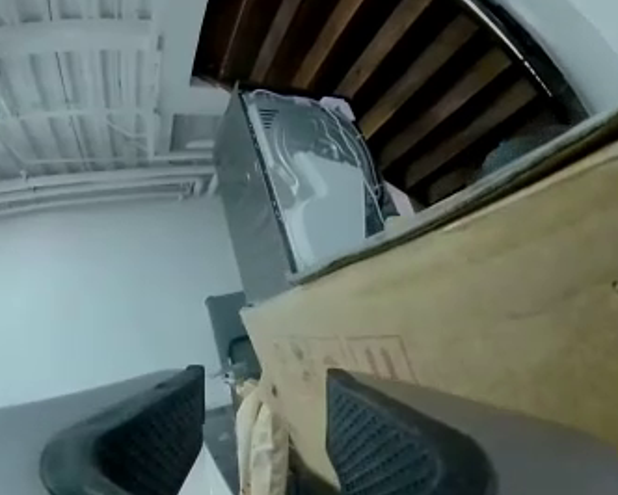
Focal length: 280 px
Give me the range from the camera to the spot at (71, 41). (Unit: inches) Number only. 39.3
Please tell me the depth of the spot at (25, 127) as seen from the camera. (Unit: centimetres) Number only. 145.1
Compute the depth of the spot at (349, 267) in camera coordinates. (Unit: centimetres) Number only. 17.9
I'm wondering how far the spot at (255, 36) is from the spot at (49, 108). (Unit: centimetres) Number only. 164.6
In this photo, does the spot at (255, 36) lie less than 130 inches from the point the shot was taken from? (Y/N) Y
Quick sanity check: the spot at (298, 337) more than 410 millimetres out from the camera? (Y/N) N
